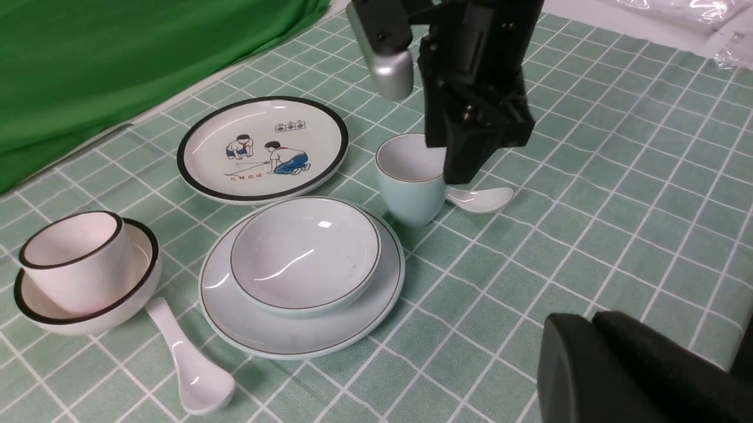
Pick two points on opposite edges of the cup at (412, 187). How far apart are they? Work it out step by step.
Physical span ≈ 9.2 cm
Opposite edges: (408, 133), (416, 227)
Span in pixels = √((416 − 408)² + (227 − 133)²) = 94 px
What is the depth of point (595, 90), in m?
0.689
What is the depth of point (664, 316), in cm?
44.8
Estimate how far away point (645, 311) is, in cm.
45.3
